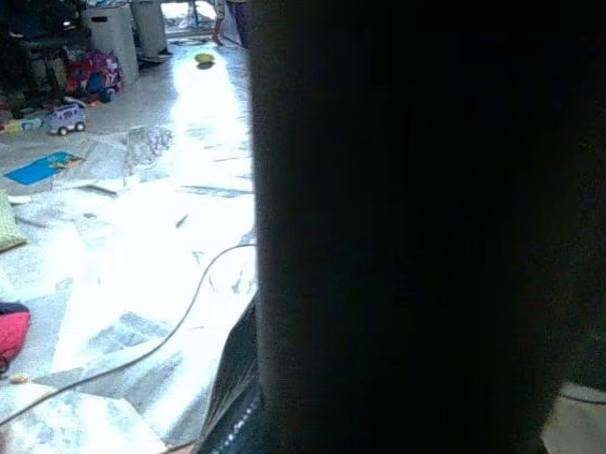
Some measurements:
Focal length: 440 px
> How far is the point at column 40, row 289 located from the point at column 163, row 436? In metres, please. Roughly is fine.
Close to 0.67 metres.
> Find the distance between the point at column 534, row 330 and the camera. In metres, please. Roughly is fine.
0.07 metres, roughly.
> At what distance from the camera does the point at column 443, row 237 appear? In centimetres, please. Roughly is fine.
It's 6 centimetres away.
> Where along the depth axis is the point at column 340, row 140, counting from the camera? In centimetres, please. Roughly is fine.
The camera is 6 centimetres from the point at column 340, row 140.
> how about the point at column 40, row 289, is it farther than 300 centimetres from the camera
No.
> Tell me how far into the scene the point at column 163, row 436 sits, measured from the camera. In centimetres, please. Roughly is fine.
About 91 centimetres.
